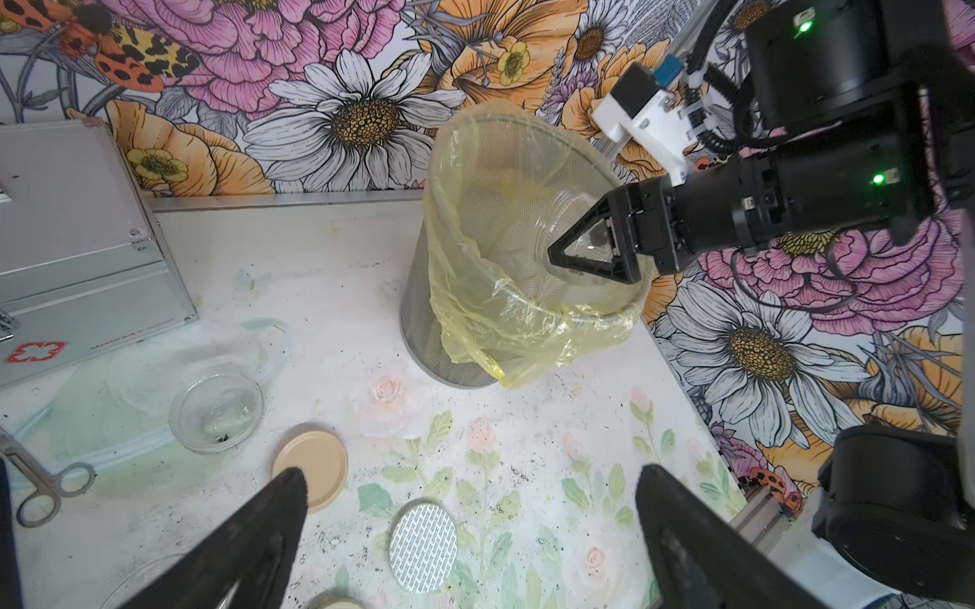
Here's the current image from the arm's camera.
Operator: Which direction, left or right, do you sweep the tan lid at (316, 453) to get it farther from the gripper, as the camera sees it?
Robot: left
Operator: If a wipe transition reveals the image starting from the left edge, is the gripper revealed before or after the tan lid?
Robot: after
